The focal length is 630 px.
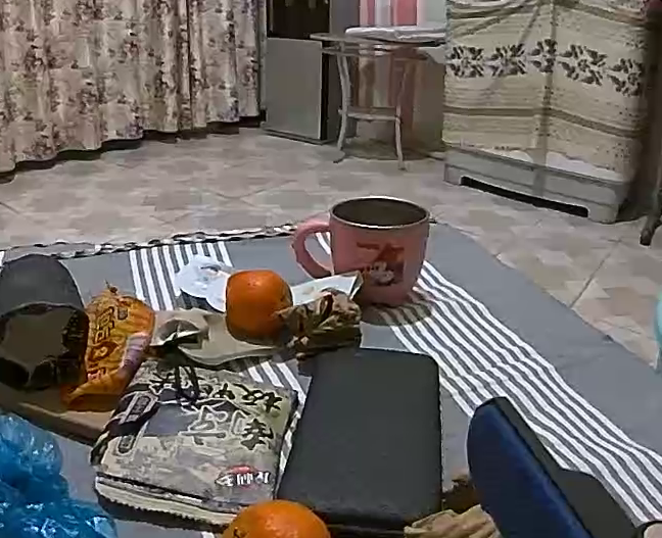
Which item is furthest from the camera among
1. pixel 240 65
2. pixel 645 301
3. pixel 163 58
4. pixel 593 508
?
pixel 240 65

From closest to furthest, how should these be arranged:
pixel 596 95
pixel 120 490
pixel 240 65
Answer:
pixel 120 490 < pixel 596 95 < pixel 240 65

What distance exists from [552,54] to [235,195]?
126.5cm

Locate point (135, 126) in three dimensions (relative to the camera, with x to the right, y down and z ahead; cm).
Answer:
(-90.6, -67.3, 281.1)

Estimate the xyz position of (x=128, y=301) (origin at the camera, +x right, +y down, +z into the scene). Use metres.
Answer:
(-0.147, 0.025, 0.446)

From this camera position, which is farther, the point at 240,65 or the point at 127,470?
the point at 240,65

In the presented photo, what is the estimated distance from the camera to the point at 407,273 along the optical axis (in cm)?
49.1

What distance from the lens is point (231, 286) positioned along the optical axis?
0.444m

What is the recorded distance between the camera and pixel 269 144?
297.0 centimetres

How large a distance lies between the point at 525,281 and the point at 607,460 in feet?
0.819

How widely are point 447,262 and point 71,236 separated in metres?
1.570

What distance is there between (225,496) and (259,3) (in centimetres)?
316.1

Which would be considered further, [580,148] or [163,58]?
[163,58]

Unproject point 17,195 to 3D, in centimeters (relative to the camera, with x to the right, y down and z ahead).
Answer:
(-117.5, -27.4, 217.0)

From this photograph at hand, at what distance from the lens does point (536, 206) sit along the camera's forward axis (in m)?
2.308

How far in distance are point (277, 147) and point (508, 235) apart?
4.316 ft

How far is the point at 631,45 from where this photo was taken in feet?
6.240

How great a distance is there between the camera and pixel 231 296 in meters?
0.439

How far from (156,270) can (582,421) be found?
36.5 centimetres

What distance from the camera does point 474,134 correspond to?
2.374m

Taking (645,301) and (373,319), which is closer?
(373,319)

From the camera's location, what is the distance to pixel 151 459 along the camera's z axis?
30.1 centimetres

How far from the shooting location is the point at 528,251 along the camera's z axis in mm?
1897
